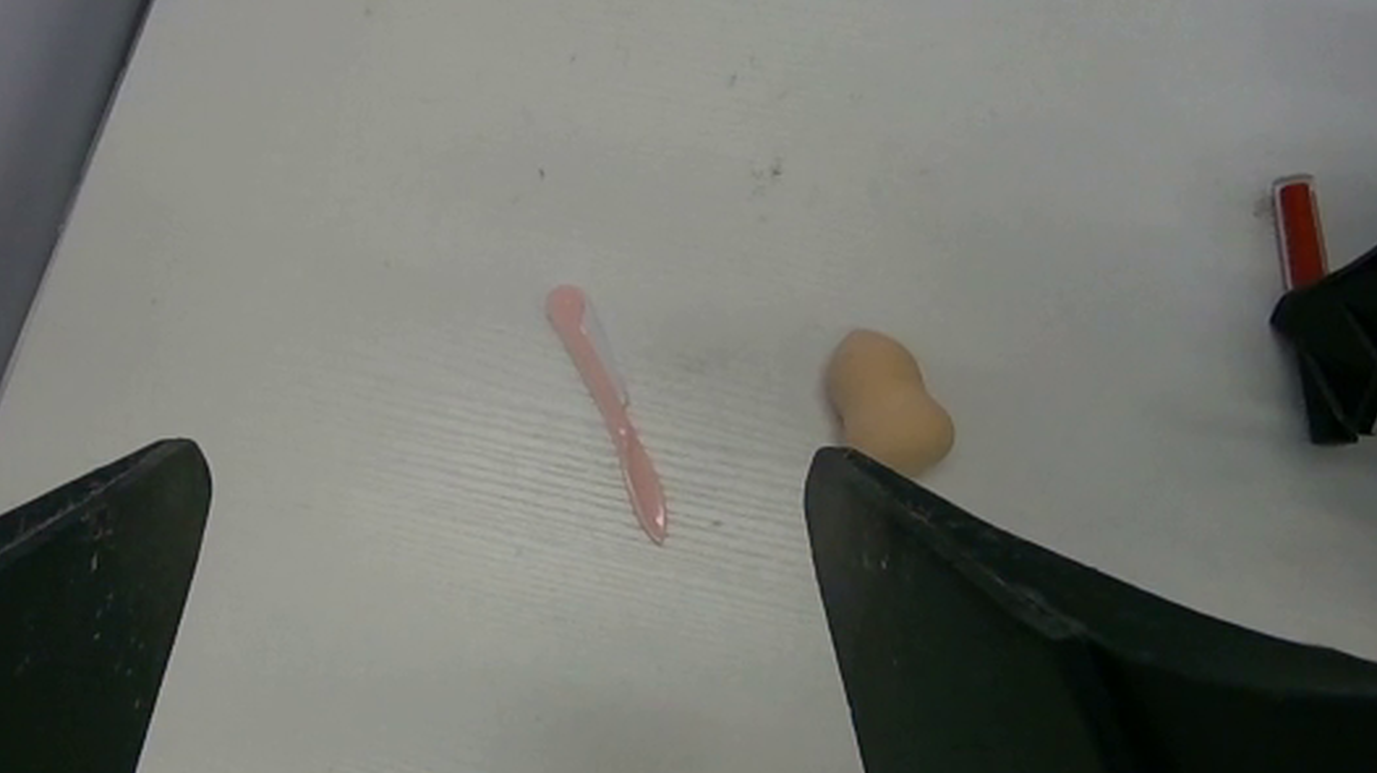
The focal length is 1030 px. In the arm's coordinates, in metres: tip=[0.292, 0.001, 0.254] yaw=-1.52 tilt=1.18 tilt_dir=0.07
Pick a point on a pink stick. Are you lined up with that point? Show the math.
Pink stick: pixel (610, 413)
Going straight down, the gripper lands at: (567, 583)
Error right in the picture ≈ 0.016 m
Error up in the picture ≈ 0.063 m
Picture right, in the arm's axes = (cos(yaw), sin(yaw)) = (cos(-1.52), sin(-1.52)) = (0.051, -0.999)
Picture up, in the arm's axes = (-sin(yaw), cos(yaw)) = (0.999, 0.051)
Move = error right × picture right + error up × picture up = 0.016 × (0.051, -0.999) + 0.063 × (0.999, 0.051) = (0.064, -0.013) m
Target = tip + move = (0.292, 0.001) + (0.064, -0.013) = (0.356, -0.012) m
Distance to move = √(0.064² + (-0.013)²) = 0.065 m
Lined up (within 0.02 m)? 0.065 ≥ 0.02, so no
